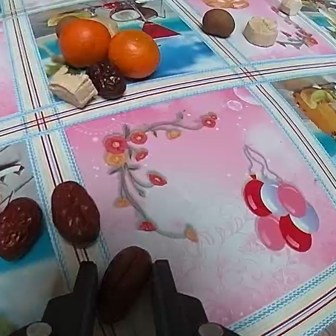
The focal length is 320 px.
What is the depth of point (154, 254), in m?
0.135
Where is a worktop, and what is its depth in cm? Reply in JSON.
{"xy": [229, 171], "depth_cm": 15.8}
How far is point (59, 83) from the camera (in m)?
0.167
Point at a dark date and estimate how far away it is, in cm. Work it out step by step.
Location: (125, 286)
Edge pixels: (103, 275), (141, 294)
Span in pixels = sqrt((141 - 103)^2 + (294 - 275)^2) = 42 px
Actual span: about 1.6 cm
Distance from the camera = focal length * actual span / span in pixels = 320 * 1.6 / 42 = 12.2 cm
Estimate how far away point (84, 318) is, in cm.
8.7
